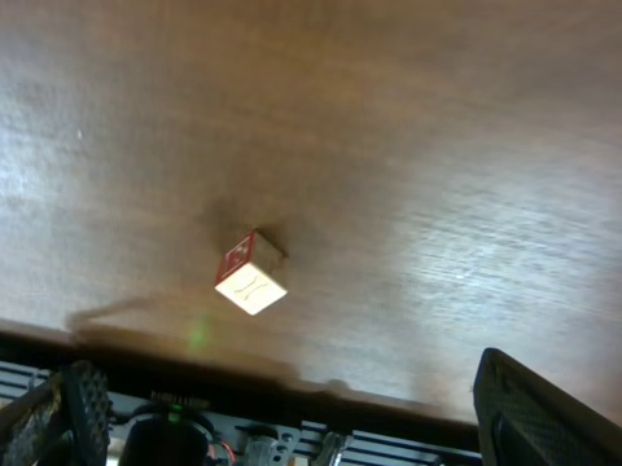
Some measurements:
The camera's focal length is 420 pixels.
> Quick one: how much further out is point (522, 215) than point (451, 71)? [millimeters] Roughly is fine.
Behind point (451, 71), at a greater camera distance, sits point (522, 215), by 45mm.
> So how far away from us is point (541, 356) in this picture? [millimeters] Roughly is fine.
From the look of it, point (541, 356) is 308mm from the camera.
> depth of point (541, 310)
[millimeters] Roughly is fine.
Seen from the camera, point (541, 310) lies at a depth of 281mm.
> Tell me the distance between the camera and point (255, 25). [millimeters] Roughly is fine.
The z-distance from the camera to point (255, 25) is 180mm.
